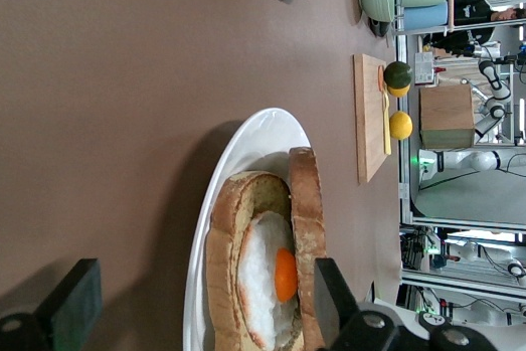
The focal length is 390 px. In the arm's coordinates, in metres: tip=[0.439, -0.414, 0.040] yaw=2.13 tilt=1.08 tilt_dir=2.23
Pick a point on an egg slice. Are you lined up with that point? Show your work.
Egg slice: pixel (272, 279)
Spot straight below the gripper: (122, 252)
Gap right in the image ≈ 0.097 m
Gap up in the image ≈ -0.042 m
Image right, in the arm's axes = (cos(yaw), sin(yaw)) = (cos(2.13), sin(2.13)) = (-0.531, 0.848)
Image up, in the arm's axes = (-sin(yaw), cos(yaw)) = (-0.848, -0.531)
Move = gap right × image right + gap up × image up = 0.097 × (-0.531, 0.848) + (-0.042) × (-0.848, -0.531) = (-0.016, 0.105) m
Target = tip + move = (0.439, -0.414) + (-0.016, 0.105) = (0.423, -0.309) m
Distance to move = √((-0.016)² + 0.105²) = 0.106 m
Lined up (within 0.02 m)? 0.106 ≥ 0.02, so no
